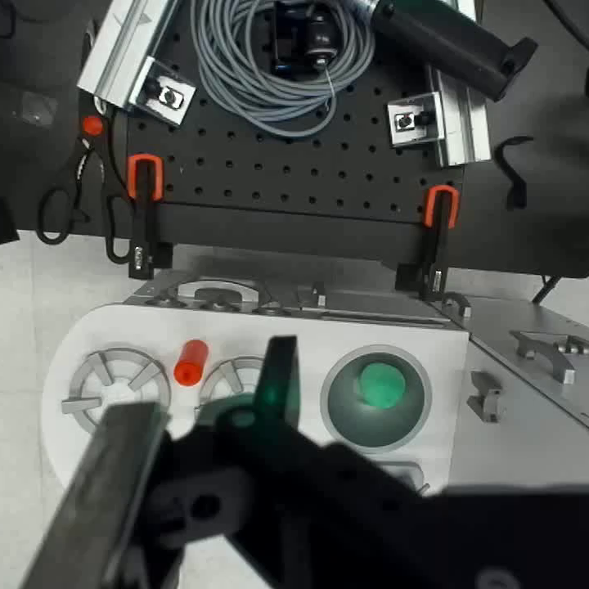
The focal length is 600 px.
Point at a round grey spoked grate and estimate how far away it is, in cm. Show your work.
Position in the image: (118, 377)
Edges: (61, 403), (162, 369)
Span in pixels = sqrt((162 - 61)^2 + (403 - 369)^2) = 107 px
Physical span: about 14.2 cm
Distance = focal length * physical span / span in pixels = 600 * 14.2 / 107 = 79.6 cm
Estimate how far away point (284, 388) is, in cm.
12.8
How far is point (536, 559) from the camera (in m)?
0.078
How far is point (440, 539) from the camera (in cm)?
7.8
